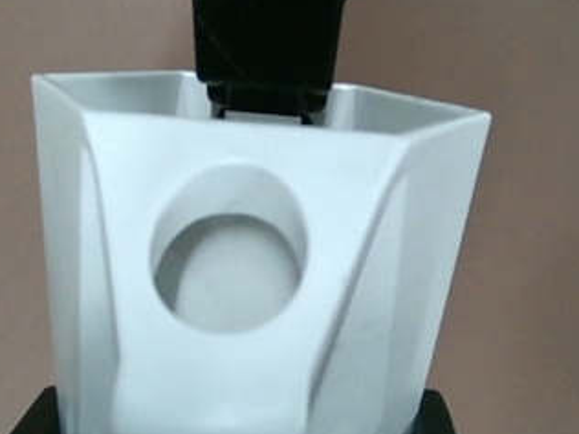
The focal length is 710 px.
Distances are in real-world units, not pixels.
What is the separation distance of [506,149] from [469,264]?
89mm

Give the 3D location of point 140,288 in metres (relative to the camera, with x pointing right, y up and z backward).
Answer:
(-0.020, -0.010, -0.097)

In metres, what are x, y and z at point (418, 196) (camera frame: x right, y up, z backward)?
(0.020, 0.003, -0.111)

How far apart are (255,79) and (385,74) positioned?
0.36m

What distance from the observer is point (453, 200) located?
0.399 ft

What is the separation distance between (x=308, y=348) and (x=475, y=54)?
0.45 m

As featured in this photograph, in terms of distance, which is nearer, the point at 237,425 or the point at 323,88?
the point at 237,425

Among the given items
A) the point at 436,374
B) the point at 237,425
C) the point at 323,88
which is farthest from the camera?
the point at 436,374

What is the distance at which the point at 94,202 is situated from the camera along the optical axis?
101 millimetres

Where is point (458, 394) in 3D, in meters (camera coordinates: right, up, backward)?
(0.124, -0.130, -0.530)

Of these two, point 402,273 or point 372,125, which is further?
point 372,125

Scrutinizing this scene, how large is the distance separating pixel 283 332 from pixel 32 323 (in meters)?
0.44

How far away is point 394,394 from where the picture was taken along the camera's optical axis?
0.13 meters

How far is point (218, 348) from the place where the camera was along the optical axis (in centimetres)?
9.8

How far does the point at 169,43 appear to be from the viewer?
19.21 inches

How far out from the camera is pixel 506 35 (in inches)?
20.12

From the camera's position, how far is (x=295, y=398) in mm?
97

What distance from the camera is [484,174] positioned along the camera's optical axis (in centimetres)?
51.8

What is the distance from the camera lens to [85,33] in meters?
0.48

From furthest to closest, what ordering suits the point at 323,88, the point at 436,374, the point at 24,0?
the point at 436,374
the point at 24,0
the point at 323,88

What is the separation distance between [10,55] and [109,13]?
7.3 centimetres

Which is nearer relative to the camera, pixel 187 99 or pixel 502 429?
pixel 187 99
